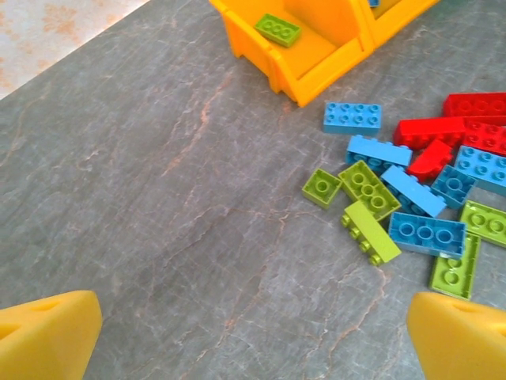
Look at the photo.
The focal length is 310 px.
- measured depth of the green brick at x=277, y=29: 0.446 meters
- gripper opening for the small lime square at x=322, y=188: 0.034 meters
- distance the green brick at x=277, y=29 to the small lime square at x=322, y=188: 0.251 meters
